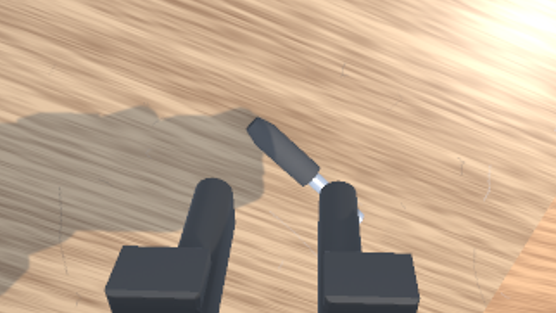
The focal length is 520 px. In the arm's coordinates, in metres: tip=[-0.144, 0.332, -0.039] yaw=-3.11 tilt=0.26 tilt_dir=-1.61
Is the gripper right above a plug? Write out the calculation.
Plug: pixel (287, 154)
Spot straight below the gripper: (282, 152)
Error right in the image ~ 0.002 m
Error up in the image ~ 0.000 m
Image right, in the arm's axes = (cos(yaw), sin(yaw)) = (cos(-3.11), sin(-3.11)) = (-1.000, -0.032)
Image up, in the arm's axes = (-sin(yaw), cos(yaw)) = (0.032, -1.000)
Move = error right * image right + error up * image up = 0.002 * (-1.000, -0.032) + 0.000 * (0.032, -1.000) = (-0.002, 0.000) m
Goal = tip + move = (-0.144, 0.332) + (-0.002, 0.000) = (-0.146, 0.332) m
Length of the move = sqrt((-0.002)**2 + 0.000**2) = 0.002 m
Lined up (within 0.02 m)? 0.002 < 0.02, so yes
